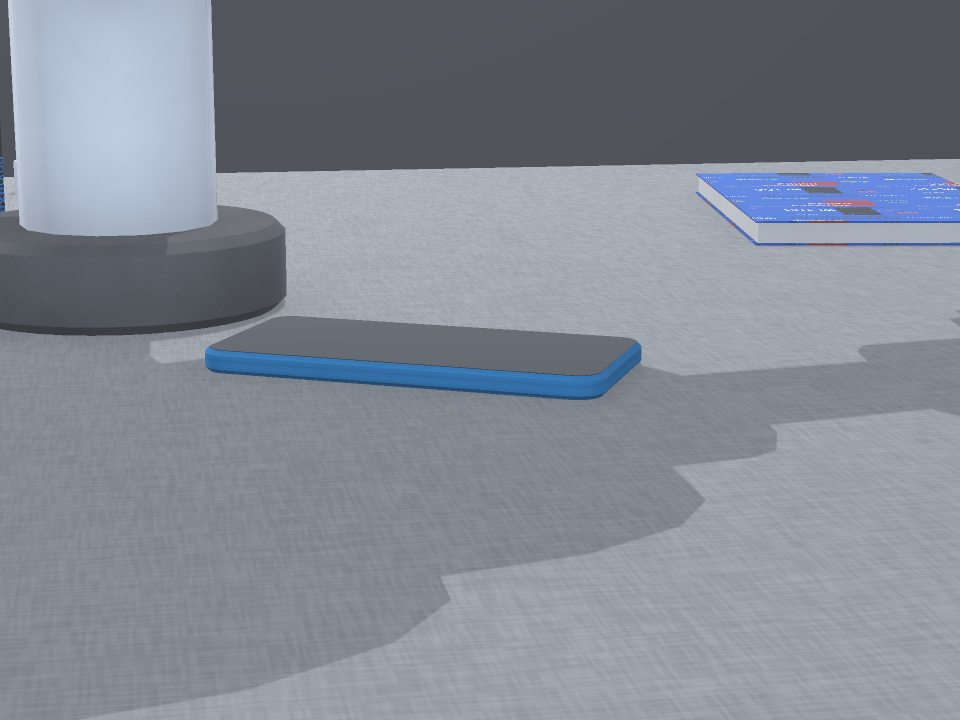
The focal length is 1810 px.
Depth to pixel (604,214), please. Roughly is fine.
1038 mm
Work out how far pixel (120,153) is from pixel (604,214). Roughly is fine.
392 mm
In this picture, how far from the camera is the phone at pixel (428,357)? Roughly is fine.
620 mm
I want to know how far pixel (160,67) is from the camera. Roughly is fine.
708 mm
how far apart pixel (627,348) and the phone at pixel (428,357)
Roughly is fine.
71 mm
How far back from the lens is pixel (120,153)? Roughly is fine.
707 mm
Pixel (766,189) — depth? Roughly is fine.
1051 mm
Let me know how far beyond pixel (627,348) pixel (608,191) sits along the viewing direction. Roughly is fine.
509 mm
